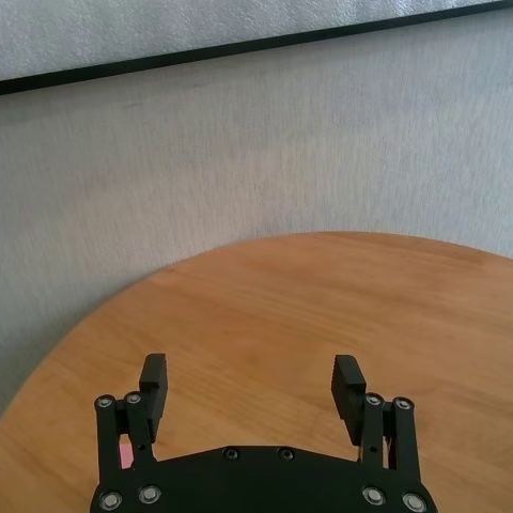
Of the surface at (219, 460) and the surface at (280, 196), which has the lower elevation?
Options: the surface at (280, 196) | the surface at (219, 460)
the surface at (280, 196)
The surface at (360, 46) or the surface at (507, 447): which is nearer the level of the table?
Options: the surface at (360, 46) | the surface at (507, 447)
the surface at (507, 447)
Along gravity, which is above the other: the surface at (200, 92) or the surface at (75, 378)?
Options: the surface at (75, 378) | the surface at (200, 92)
the surface at (200, 92)
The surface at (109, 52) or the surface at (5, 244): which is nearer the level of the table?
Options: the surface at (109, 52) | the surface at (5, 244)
the surface at (5, 244)
